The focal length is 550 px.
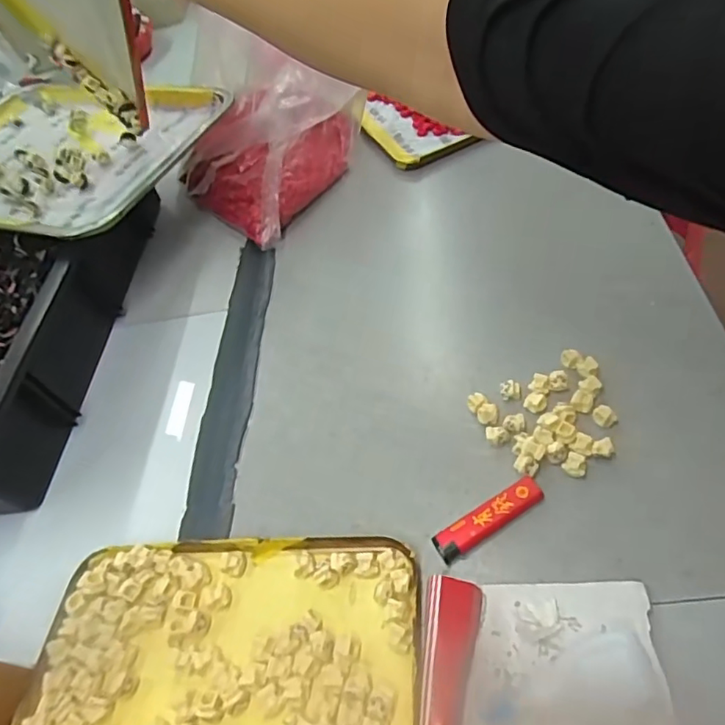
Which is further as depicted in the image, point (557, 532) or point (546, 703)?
point (557, 532)

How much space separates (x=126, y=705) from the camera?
0.355 m

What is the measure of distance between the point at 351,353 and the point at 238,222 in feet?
0.758

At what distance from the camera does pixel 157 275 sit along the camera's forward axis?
647 millimetres

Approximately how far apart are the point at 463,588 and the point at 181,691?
187mm

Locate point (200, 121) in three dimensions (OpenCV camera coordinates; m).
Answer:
(-0.179, -0.272, 0.621)

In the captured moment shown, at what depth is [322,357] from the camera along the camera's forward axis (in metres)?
0.485

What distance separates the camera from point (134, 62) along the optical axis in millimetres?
484

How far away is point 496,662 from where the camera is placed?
312 millimetres

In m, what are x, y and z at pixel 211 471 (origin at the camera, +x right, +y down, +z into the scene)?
(-0.117, 0.086, 0.444)

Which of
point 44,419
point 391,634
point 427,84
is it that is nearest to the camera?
point 427,84

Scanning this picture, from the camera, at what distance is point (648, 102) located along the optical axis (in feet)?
0.705

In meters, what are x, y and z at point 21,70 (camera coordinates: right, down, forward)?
(-0.607, -0.528, 1.018)

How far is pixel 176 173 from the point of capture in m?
0.691

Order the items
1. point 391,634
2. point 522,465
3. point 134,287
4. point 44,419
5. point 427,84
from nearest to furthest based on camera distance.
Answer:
point 427,84 < point 391,634 < point 522,465 < point 44,419 < point 134,287

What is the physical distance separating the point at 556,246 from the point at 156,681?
1.449 ft

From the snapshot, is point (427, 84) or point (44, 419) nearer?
point (427, 84)

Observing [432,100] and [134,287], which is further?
[134,287]

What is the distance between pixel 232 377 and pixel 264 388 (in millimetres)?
35

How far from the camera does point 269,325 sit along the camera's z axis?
0.522 m

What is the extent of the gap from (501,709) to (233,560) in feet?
0.631

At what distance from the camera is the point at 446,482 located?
390 mm

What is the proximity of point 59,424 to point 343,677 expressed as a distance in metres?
0.316
